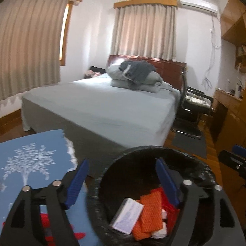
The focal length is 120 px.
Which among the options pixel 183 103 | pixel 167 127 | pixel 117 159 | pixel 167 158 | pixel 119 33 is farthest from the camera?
pixel 119 33

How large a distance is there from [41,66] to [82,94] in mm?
1351

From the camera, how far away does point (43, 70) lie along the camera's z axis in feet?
5.183

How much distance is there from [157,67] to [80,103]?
1.855 meters

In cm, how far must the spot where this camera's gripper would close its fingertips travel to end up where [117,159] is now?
18.0

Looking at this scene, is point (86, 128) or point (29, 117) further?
point (29, 117)

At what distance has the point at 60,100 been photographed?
2.846 ft

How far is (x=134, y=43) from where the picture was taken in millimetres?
2061

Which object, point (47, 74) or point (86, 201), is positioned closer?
point (86, 201)

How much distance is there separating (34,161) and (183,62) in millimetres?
2469

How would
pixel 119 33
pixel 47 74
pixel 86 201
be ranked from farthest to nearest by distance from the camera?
pixel 119 33 → pixel 47 74 → pixel 86 201

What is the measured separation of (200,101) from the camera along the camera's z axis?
4.399 feet

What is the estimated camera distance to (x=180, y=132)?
4.805ft

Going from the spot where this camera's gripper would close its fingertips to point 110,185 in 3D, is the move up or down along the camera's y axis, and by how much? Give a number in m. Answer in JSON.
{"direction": "down", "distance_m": 0.121}

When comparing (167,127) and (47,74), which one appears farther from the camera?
(47,74)

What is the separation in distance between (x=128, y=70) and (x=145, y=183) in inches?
49.47

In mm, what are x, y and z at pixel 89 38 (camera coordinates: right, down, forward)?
(-842, -2155, 2277)

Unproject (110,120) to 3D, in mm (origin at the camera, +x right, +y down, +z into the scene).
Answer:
(-65, -15, 614)

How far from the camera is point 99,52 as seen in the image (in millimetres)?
2595

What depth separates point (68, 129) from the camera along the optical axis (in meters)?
0.667

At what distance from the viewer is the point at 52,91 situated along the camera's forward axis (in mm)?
1135

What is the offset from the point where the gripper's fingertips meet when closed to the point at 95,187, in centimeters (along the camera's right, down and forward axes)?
(-5.5, 9.2, 8.1)

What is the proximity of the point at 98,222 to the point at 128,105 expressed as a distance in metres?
0.785

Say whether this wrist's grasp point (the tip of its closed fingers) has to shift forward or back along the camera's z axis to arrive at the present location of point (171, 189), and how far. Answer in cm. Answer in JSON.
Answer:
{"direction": "back", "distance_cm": 5.0}

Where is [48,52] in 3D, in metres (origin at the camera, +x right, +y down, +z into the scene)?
(-1.350, -1.331, 1.501)

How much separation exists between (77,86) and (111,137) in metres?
1.161

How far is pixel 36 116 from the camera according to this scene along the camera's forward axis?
37.18 inches
